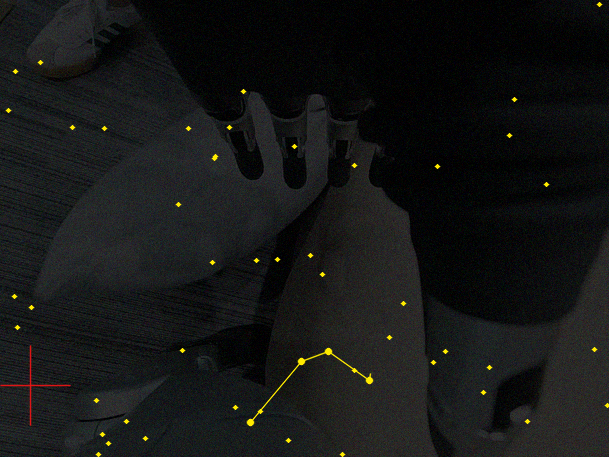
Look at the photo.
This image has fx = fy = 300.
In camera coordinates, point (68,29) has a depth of 20.2 inches.
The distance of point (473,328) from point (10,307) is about 27.3 inches.
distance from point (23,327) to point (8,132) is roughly 13.5 inches
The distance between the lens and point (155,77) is 23.1 inches.
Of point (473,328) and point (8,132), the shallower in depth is point (473,328).
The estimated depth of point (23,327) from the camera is 19.7 inches.
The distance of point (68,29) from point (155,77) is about 5.7 inches.
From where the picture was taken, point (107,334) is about 21.2 inches away.
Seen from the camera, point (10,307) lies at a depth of 19.5 inches.
